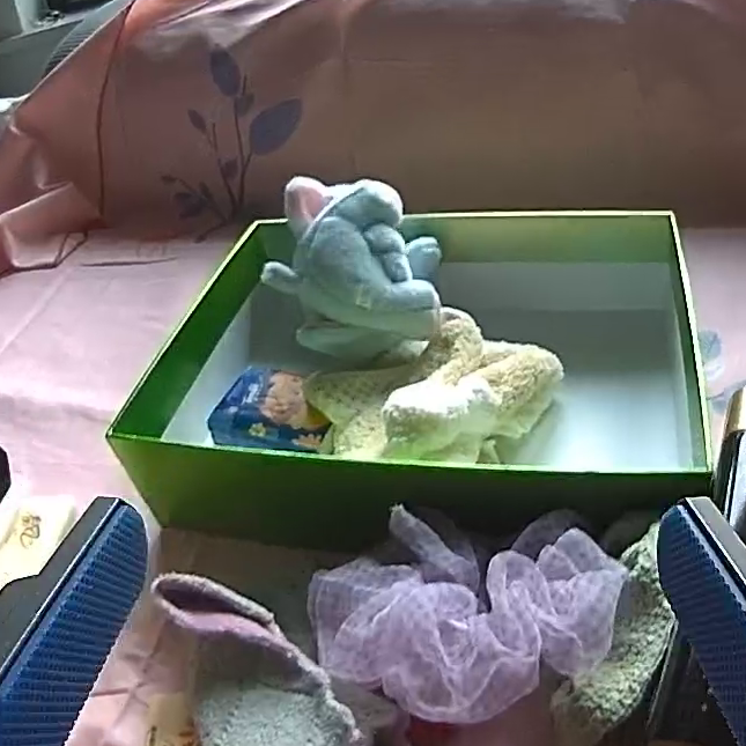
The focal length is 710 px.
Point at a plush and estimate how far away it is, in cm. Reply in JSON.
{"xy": [361, 277], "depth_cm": 35.7}
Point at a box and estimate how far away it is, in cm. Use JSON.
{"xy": [592, 287], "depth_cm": 43.4}
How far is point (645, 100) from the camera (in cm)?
52.8
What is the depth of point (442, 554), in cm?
25.0
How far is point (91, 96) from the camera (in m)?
0.642
